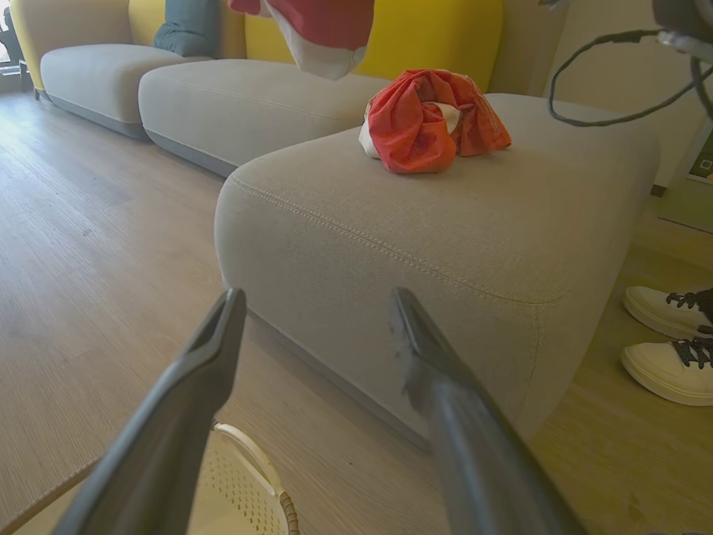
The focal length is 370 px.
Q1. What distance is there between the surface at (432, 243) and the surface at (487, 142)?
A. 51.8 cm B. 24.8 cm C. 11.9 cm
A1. B

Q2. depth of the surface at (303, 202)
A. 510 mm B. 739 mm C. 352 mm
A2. A

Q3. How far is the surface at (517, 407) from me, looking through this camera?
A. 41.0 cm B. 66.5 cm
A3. A

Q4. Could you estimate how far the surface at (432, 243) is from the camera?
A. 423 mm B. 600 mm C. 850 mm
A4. A

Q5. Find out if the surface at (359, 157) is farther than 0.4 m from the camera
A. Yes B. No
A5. A

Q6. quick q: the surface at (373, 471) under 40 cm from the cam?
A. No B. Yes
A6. A

